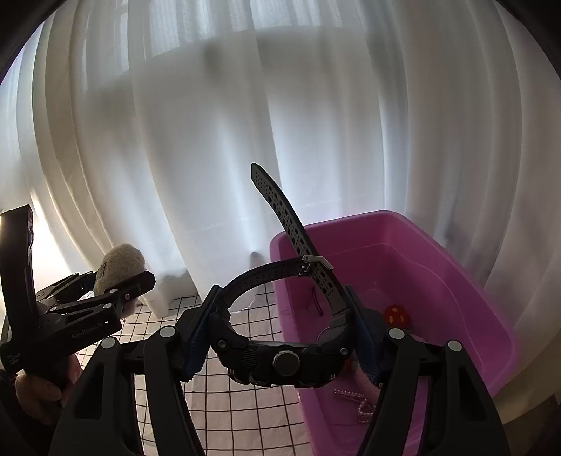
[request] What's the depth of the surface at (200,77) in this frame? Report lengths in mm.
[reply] approximately 267 mm
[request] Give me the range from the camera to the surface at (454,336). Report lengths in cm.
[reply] approximately 21.7 cm
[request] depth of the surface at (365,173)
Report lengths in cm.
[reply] approximately 37.3 cm
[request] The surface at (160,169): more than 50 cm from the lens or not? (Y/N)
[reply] N
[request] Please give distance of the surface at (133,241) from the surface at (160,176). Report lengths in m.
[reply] approximately 0.182 m
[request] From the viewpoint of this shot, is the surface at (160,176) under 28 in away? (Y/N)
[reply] Y
